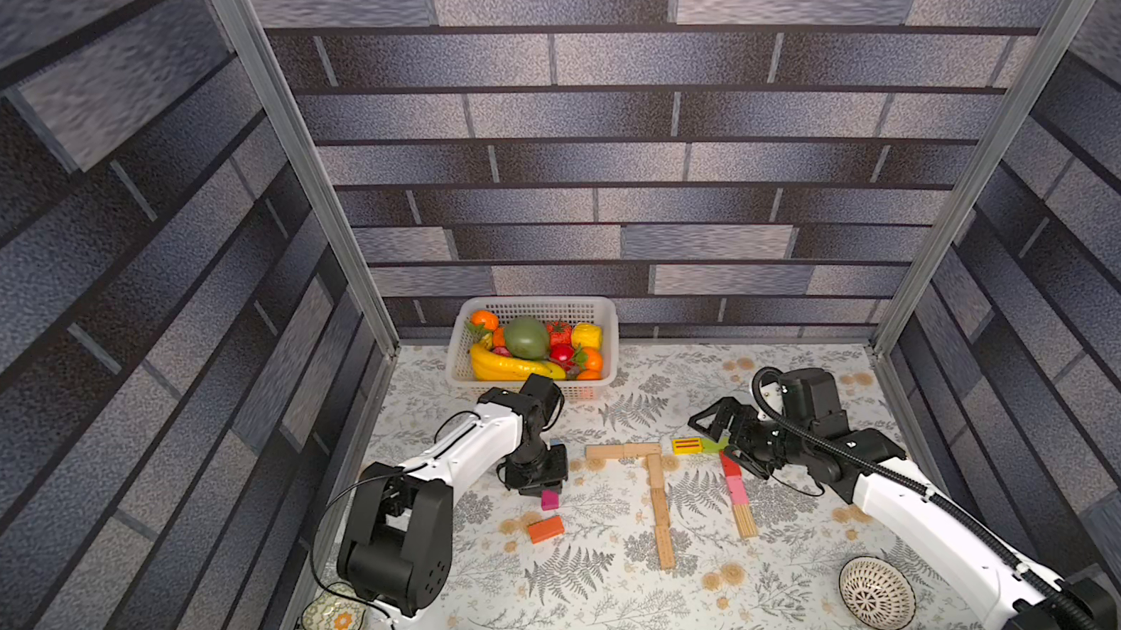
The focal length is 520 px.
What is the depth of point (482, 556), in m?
0.908
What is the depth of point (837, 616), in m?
0.842
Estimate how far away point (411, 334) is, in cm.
126.3
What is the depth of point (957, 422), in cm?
101.0
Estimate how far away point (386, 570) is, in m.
0.493
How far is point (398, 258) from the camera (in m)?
1.093
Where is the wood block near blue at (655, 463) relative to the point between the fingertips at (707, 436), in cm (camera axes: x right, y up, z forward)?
-6.6, -7.2, 19.9
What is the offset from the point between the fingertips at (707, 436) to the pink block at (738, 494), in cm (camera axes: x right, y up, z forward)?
8.7, -12.4, 15.5
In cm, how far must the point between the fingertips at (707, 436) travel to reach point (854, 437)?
25.7
